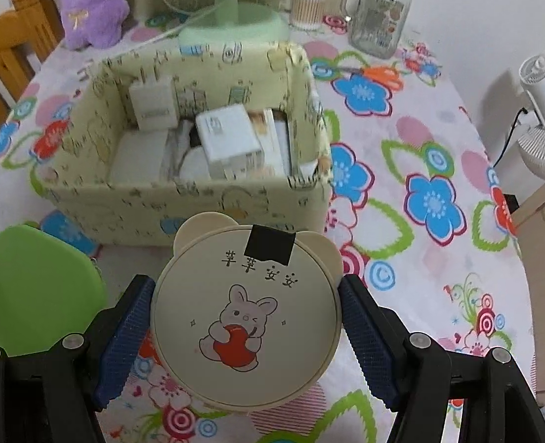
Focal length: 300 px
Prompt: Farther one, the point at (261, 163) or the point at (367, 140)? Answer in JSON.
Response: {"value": "point at (367, 140)"}

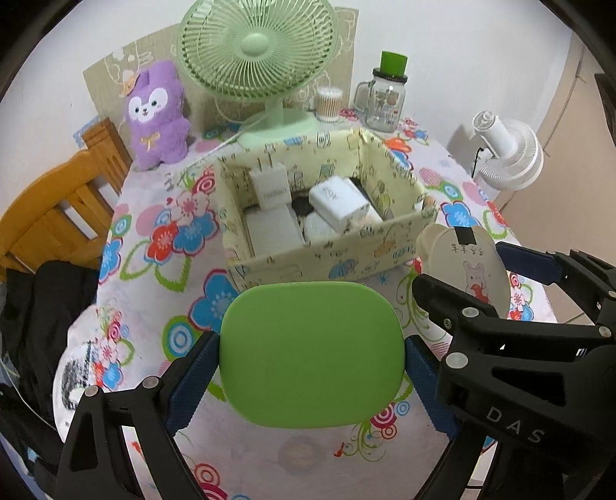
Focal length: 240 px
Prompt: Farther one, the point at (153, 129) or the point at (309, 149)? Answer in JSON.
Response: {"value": "point at (153, 129)"}

